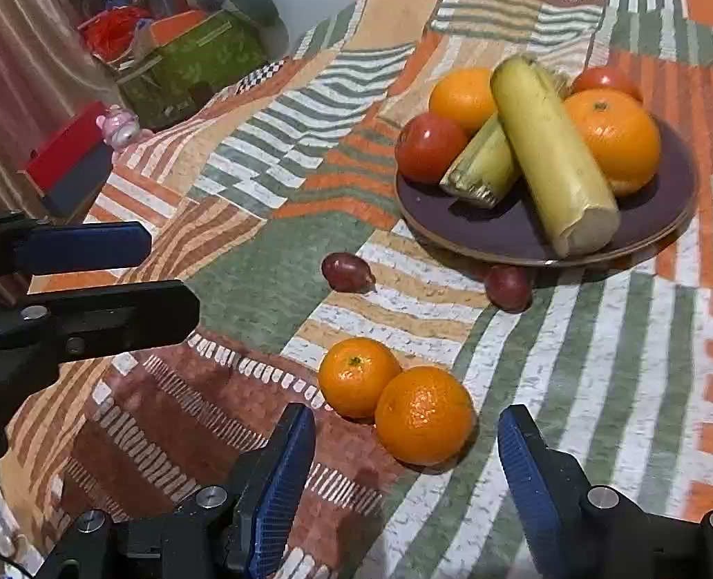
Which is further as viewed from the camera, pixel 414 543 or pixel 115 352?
pixel 414 543

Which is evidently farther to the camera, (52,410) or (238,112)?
(238,112)

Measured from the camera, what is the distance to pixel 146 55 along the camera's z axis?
1198mm

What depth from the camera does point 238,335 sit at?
0.236 m

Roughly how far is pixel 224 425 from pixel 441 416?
11.2cm

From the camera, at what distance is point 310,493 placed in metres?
0.154

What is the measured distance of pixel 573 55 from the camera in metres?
0.312

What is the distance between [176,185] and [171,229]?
52 mm

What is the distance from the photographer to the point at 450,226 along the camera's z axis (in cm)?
23.2

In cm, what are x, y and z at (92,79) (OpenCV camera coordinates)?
(-106.1, -83.2, 130.2)

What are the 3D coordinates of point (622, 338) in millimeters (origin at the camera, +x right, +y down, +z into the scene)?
(112, 20, 156)

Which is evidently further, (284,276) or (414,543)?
(284,276)

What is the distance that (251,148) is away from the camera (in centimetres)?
38.2

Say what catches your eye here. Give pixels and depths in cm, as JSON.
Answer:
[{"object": "quilt", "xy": [623, 407], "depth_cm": 13.5}, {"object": "plate", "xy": [678, 200], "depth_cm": 17.7}]

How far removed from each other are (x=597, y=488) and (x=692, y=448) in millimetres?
88

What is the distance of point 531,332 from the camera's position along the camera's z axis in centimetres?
17.5

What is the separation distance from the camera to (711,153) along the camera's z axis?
20.0cm

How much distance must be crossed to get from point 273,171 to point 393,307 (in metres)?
0.193
